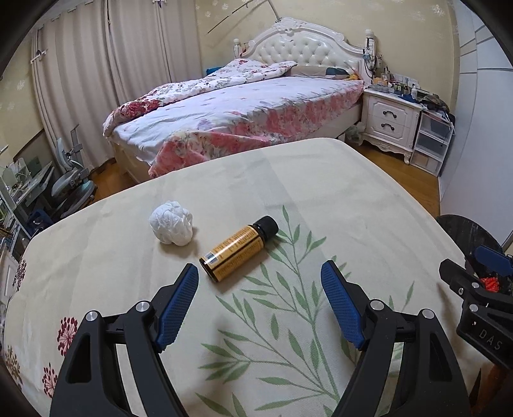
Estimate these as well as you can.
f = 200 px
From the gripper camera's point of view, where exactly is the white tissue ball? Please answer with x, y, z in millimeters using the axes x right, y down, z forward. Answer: (-80, 5, 165)
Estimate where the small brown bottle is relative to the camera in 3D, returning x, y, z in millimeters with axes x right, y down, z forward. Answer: (-22, 29, 147)
